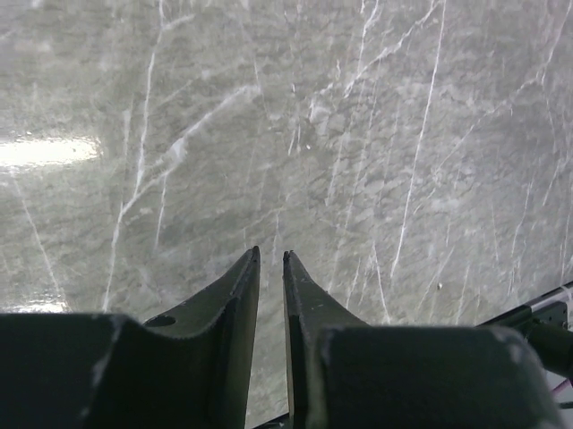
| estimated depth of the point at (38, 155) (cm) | 24.0 |
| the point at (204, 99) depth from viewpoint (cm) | 28.9 |
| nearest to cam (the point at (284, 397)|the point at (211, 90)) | point at (211, 90) |
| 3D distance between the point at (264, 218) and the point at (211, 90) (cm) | 11.8 |
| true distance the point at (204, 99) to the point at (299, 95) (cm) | 9.0 |
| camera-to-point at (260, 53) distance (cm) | 30.8 |
